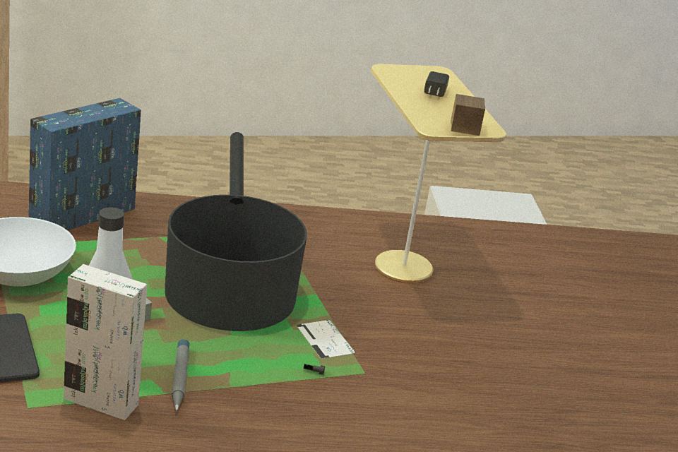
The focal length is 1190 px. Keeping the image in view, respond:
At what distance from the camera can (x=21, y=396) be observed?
1.487 m

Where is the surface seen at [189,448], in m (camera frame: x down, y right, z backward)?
(0.270, -0.182, -1.444)

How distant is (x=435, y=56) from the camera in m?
4.502

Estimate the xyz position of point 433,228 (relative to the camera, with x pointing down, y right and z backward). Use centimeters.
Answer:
(0.4, 16.3, -204.1)

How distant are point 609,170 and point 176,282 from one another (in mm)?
3213

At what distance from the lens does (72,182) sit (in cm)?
182.7

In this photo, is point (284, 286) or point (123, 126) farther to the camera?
point (123, 126)

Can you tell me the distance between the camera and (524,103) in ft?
15.506

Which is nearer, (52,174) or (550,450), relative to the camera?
(550,450)

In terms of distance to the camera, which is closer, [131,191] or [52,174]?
[52,174]

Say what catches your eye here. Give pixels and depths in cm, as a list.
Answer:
- cube (467, 114): 165.1 cm
- box (83, 162): 182.7 cm

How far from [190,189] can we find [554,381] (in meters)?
2.464

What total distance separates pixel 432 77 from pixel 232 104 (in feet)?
8.636

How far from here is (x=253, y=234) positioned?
5.974 ft

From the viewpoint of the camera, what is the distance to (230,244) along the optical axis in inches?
72.08

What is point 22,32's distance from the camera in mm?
3985

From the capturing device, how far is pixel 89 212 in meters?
1.881

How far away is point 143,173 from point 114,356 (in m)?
2.659
